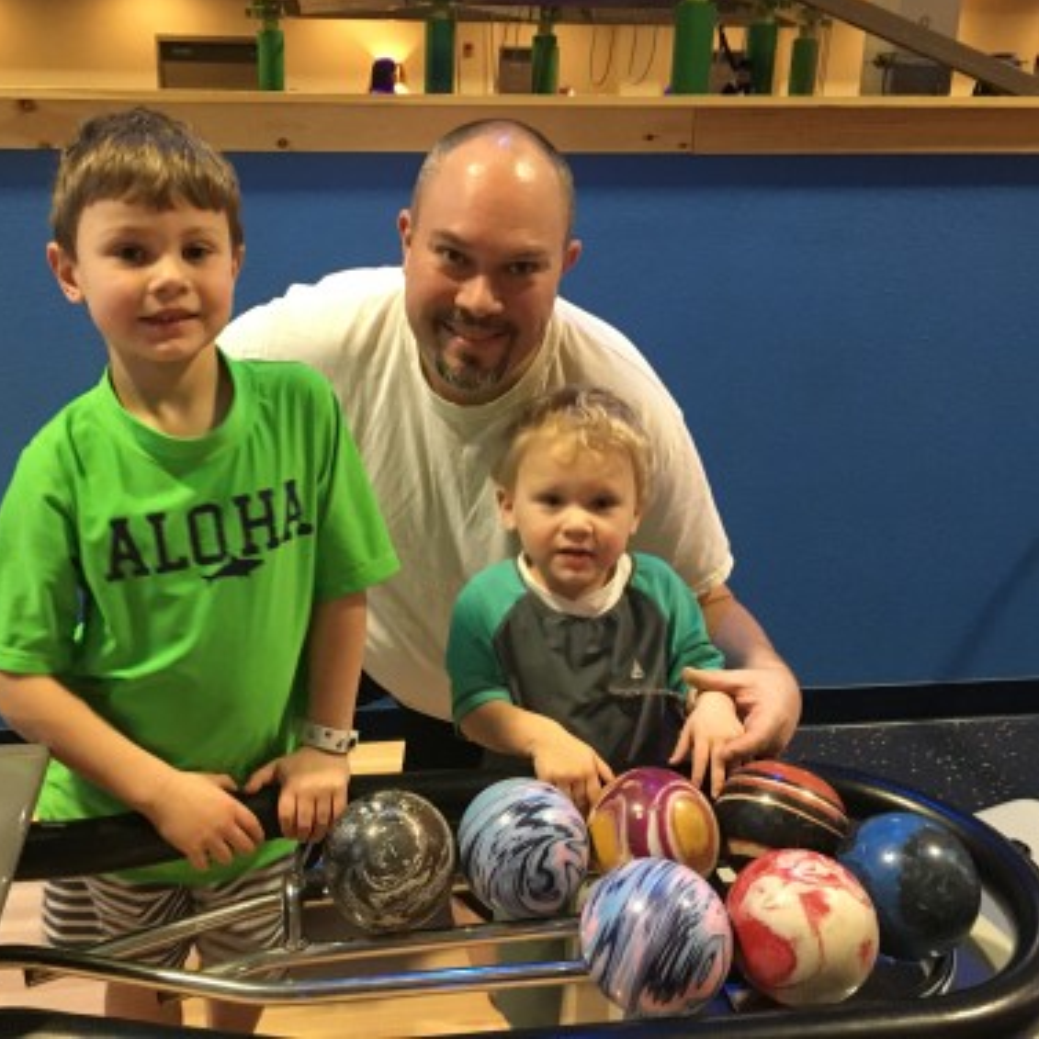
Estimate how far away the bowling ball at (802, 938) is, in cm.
93.7
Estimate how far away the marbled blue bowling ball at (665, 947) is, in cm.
91.3
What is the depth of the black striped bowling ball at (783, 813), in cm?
106.9
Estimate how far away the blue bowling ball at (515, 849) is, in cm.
102.5
